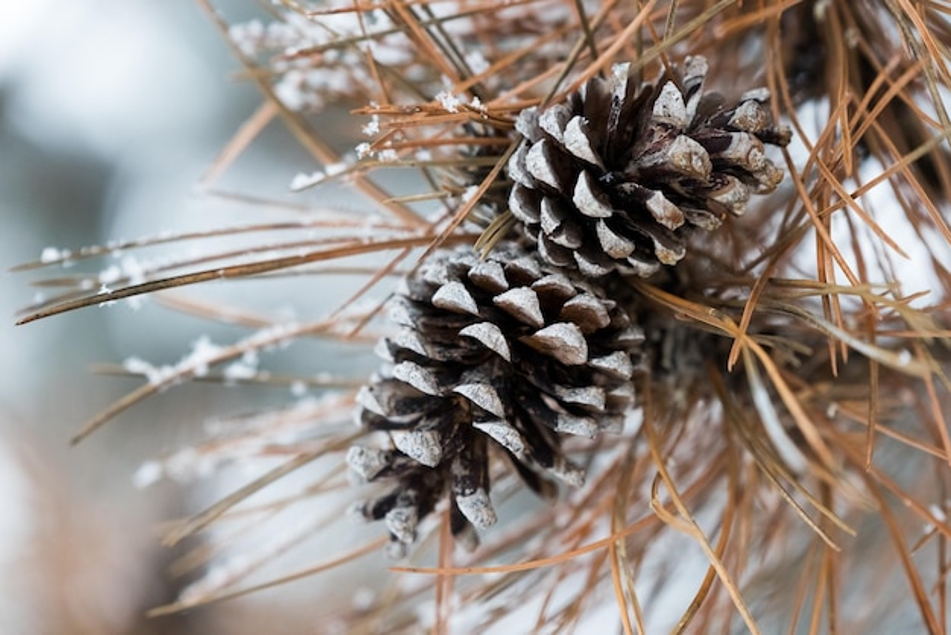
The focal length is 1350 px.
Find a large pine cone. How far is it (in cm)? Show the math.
Position in the image: (491, 383)
Opposite edges: (363, 514), (588, 283)
Size in pixels = sqrt((588 - 363)^2 + (514 - 283)^2) = 322 px
Actual size ≈ 6.5 cm
Depth = focal length * actual size / size in pixels = 1350 * 6.5 / 322 = 27.3 cm
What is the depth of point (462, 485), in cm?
27.3
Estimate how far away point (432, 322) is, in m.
0.272
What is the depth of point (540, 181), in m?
0.265
